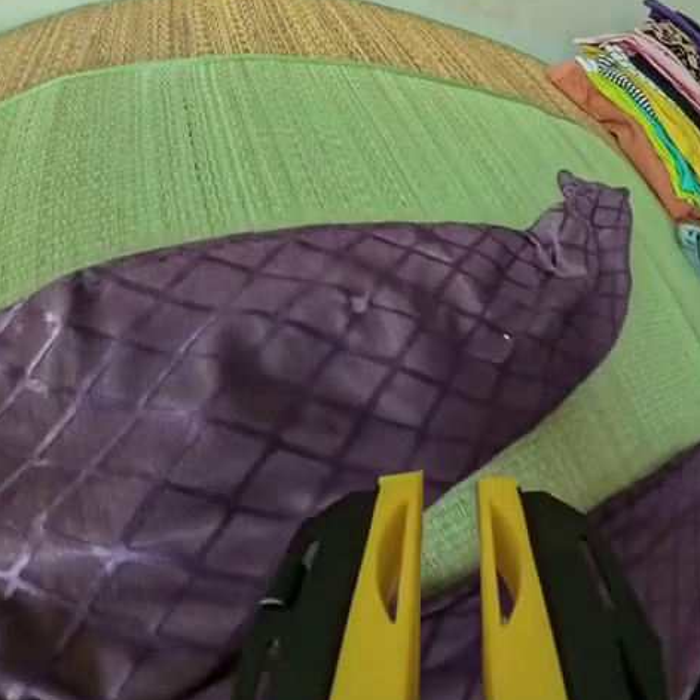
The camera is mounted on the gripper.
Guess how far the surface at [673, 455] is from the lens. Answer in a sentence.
The estimated depth of the surface at [673, 455] from the camera is 39.4 cm.
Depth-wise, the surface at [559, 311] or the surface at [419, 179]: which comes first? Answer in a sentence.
Looking at the surface at [559, 311] and the surface at [419, 179], what sits nearer the lens is the surface at [559, 311].
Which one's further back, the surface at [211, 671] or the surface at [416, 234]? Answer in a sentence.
Seen from the camera, of the surface at [211, 671] and the surface at [416, 234] the further one is the surface at [416, 234].
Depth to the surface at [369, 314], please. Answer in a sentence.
From the viewpoint of this photo, the surface at [369, 314] is 34.9 cm away.
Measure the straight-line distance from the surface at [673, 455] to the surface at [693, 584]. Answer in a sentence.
A string stretched from the surface at [673, 455] to the surface at [693, 584] would measure 16.6 cm.
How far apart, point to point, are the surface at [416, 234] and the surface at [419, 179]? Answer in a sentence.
Measured in 3D, the distance from the surface at [416, 234] to the surface at [419, 179] is 11.7 cm.
